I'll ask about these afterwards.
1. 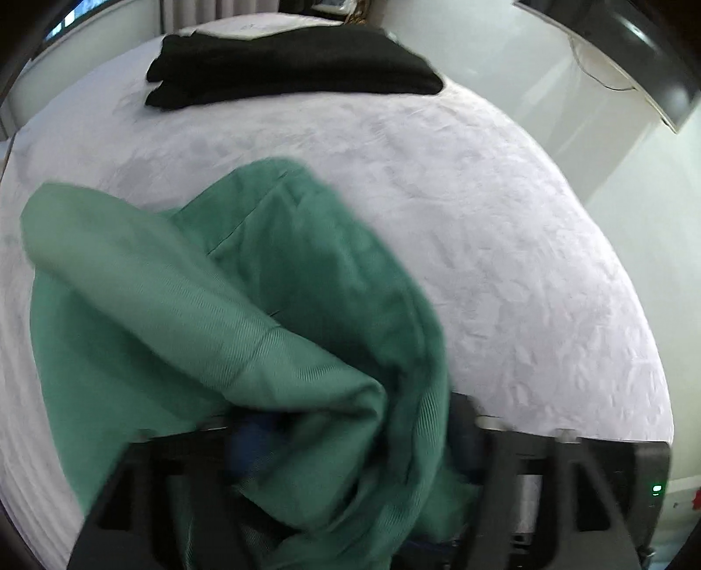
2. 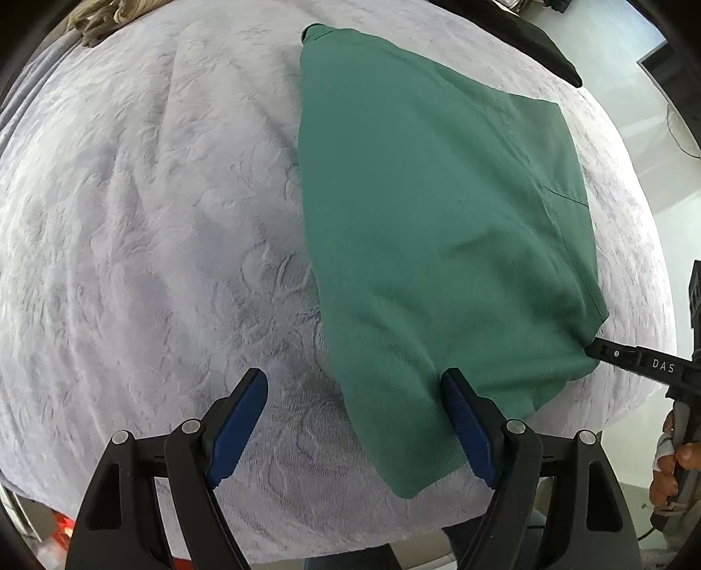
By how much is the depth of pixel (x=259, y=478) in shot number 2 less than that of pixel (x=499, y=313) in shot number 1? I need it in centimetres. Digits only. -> 2.9
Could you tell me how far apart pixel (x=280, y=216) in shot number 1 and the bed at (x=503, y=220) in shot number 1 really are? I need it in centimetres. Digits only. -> 17.7
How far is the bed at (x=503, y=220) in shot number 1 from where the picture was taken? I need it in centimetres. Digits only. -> 19.5
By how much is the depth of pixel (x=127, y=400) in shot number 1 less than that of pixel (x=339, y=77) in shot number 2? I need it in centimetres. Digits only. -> 5.2
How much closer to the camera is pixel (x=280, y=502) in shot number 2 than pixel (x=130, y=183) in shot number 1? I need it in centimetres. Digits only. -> 3.3
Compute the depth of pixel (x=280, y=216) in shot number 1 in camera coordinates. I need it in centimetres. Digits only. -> 13.9
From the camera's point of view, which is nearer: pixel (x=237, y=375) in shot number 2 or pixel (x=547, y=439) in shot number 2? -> pixel (x=547, y=439) in shot number 2
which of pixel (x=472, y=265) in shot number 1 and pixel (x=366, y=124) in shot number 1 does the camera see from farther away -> pixel (x=366, y=124) in shot number 1
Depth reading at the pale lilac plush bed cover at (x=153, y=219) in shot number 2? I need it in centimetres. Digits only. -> 15.5
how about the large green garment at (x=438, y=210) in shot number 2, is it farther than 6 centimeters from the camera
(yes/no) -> yes
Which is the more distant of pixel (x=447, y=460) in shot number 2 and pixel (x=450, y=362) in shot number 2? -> pixel (x=450, y=362) in shot number 2
